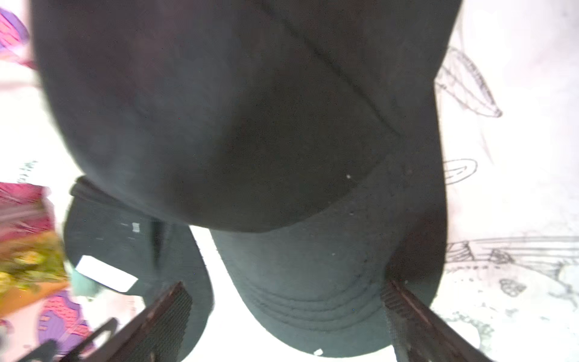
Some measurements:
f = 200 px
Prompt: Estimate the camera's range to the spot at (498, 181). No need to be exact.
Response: It's 3 inches away.

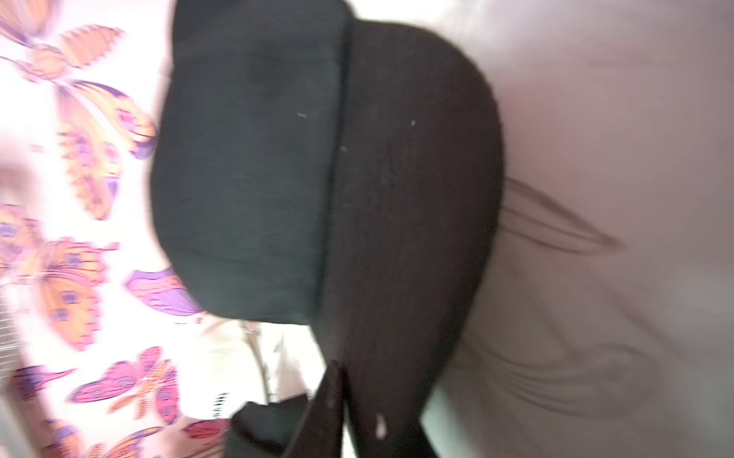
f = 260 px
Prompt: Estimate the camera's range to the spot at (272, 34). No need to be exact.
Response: It's 5 inches away.

